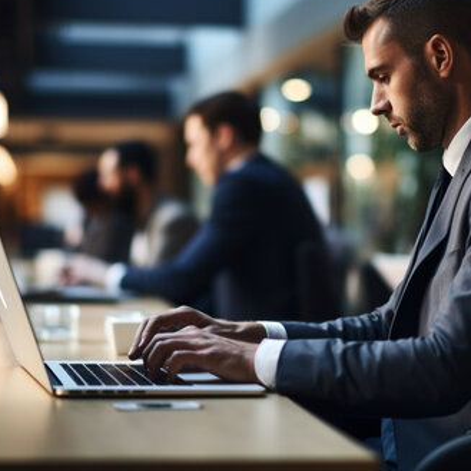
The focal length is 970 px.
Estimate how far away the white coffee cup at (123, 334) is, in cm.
207.0
